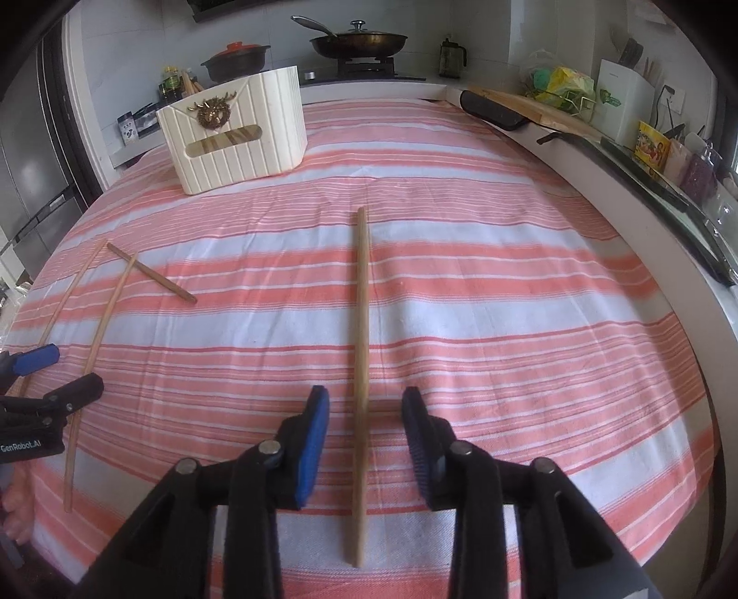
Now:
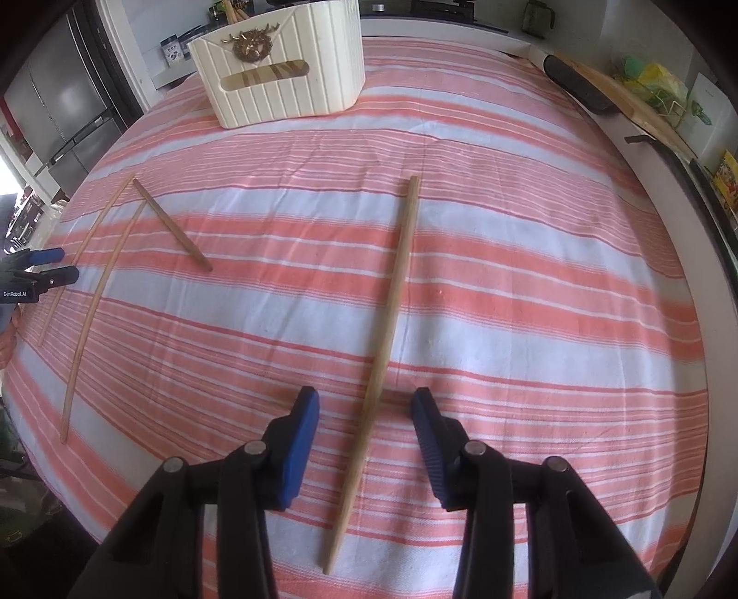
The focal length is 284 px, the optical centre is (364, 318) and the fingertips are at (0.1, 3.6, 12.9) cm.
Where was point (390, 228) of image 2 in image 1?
[348, 248]
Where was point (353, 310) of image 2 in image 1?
[330, 312]
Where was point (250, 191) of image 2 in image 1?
[222, 239]
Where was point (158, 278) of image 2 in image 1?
[144, 318]
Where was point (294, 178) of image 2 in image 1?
[259, 224]
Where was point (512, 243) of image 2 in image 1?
[453, 241]
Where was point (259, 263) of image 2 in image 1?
[240, 290]
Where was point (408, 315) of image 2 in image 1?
[378, 307]
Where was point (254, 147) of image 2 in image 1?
[219, 205]
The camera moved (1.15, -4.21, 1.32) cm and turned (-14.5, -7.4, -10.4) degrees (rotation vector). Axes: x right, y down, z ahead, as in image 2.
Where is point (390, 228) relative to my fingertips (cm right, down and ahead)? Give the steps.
In image 1: (348, 248)
Lens distortion: small
With the camera's turn undone = (348, 248) rotated by (14.5, 7.4, 10.4) degrees = (406, 166)
Shift in y = 166 - 228 = -62 px
Pixels from centre = 166 - 318 = -152 px
Depth = (focal length * move down - pixels from centre * move ahead) / shift = (284 * (-4.21) - (-152) * 1.32) / (-62) = (-1195.64 - (-200.64)) / (-62) = -995 / (-62) = 16.0 cm
Right of the camera ~ 1.5 cm
Down from the camera ~ -5.3 cm
Offset = (right, down, depth) - fingertips = (1.5, -5.3, 16.0) - (0.1, 3.6, 12.9) = (1.4, -8.9, 3.1) cm
Is that point where the fingertips would close? no
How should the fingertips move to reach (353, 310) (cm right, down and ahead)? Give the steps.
In image 1: (330, 312)
Lens distortion: small
With the camera's turn undone = (330, 312) rotated by (14.5, 7.4, 10.4) degrees = (375, 236)
Shift in y = 236 - 310 = -74 px
Pixels from centre = 236 - 318 = -82 px
Depth = (focal length * move down - pixels from centre * move ahead) / shift = (284 * (-4.21) - (-82) * 1.32) / (-74) = (-1195.64 - (-108.24)) / (-74) = -1087.4 / (-74) = 14.7 cm
Right of the camera = (x - centre x) * depth / focal length = (353 - 364) * 14.7 / 284 = -0.6 cm
Down from the camera = (y - centre y) * depth / focal length = (310 - 318) * 14.7 / 284 = -0.4 cm
Offset = (right, down, depth) - fingertips = (-0.6, -0.4, 14.7) - (0.1, 3.6, 12.9) = (-0.7, -4.0, 1.8) cm
Is that point where the fingertips would close? no
